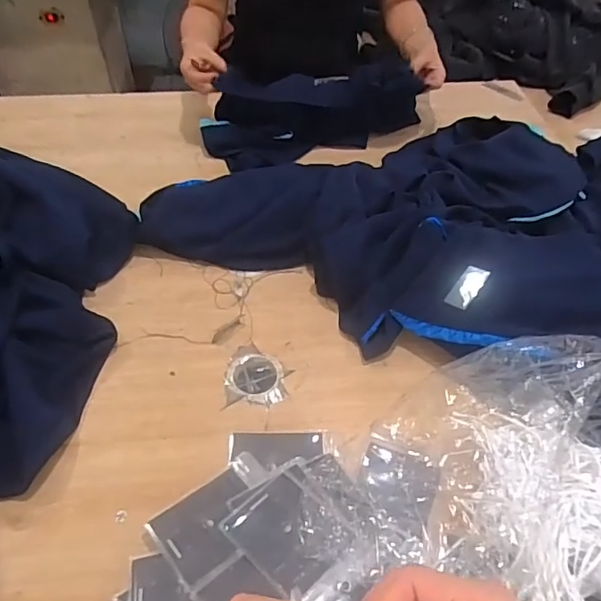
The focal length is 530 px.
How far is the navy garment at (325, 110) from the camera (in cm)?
93.4
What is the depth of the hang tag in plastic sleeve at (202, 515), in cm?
52.1
